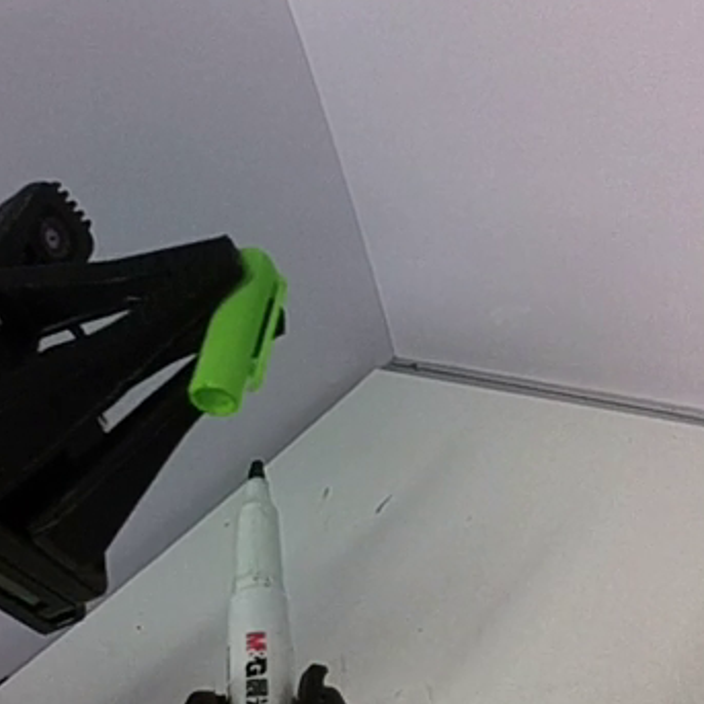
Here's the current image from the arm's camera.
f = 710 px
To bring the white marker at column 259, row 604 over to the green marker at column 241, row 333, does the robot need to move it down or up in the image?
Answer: up
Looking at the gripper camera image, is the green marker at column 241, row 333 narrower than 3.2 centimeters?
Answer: yes
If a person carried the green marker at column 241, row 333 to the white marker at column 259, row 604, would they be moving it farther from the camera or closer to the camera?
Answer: closer
